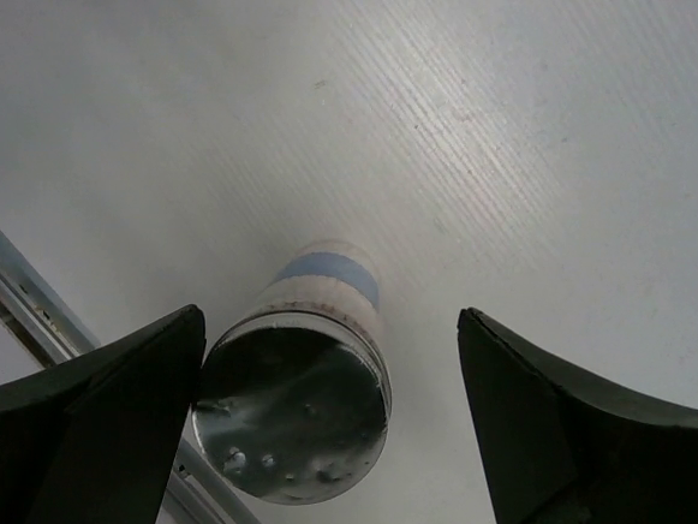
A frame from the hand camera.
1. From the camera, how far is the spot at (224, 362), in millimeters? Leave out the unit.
126
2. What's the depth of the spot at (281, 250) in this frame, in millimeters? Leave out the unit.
272
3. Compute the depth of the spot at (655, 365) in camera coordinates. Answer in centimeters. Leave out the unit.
28
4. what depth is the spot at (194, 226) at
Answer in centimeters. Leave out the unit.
27
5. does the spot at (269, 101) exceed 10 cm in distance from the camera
yes
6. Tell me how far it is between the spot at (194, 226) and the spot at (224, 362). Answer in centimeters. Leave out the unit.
16
